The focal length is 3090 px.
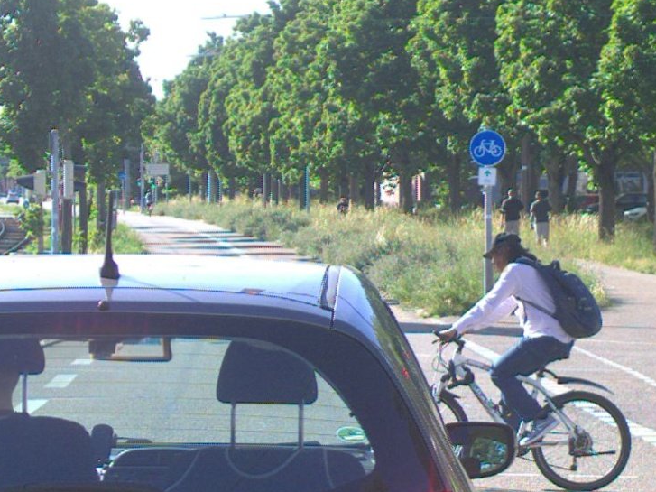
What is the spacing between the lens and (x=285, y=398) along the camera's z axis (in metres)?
7.26

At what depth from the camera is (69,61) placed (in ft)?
185

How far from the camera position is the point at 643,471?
22.1 m

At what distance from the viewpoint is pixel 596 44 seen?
252 feet

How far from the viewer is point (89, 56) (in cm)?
5633

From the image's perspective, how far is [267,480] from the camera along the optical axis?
23.4 feet

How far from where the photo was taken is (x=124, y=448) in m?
8.24

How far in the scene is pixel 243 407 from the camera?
22.7 feet

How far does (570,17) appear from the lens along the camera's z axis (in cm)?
7735
